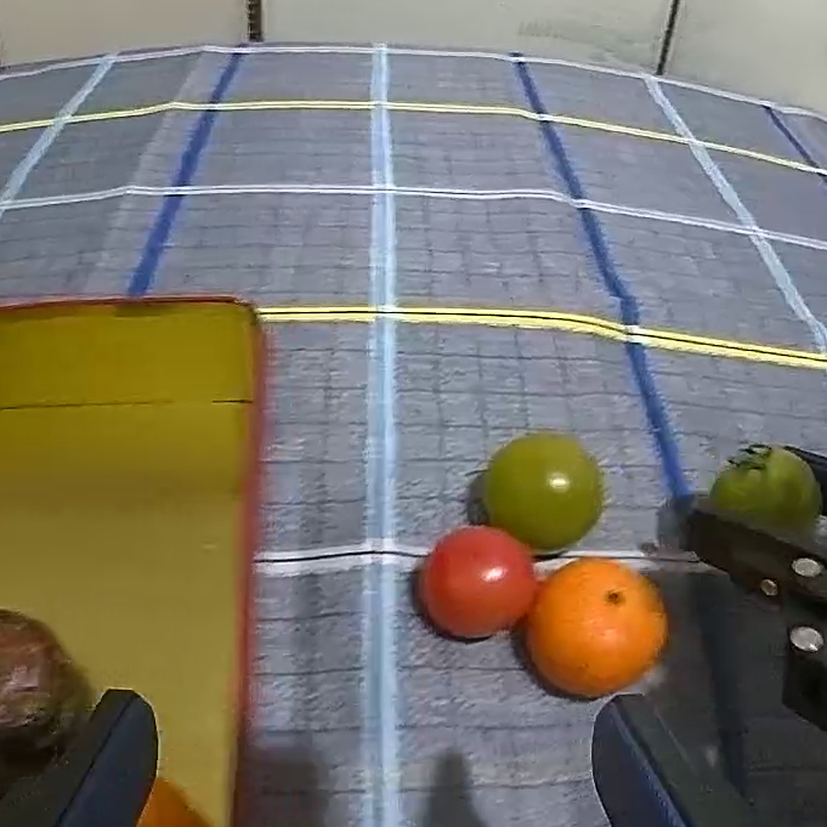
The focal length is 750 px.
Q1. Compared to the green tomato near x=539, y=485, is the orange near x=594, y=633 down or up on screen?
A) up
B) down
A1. B

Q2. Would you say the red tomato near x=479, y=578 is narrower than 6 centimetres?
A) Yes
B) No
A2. A

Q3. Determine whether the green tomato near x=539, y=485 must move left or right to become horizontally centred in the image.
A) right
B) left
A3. B

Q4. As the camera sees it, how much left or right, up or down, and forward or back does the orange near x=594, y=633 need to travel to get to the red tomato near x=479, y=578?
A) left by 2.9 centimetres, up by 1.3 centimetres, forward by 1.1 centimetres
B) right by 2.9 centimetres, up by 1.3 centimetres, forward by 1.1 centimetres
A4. A

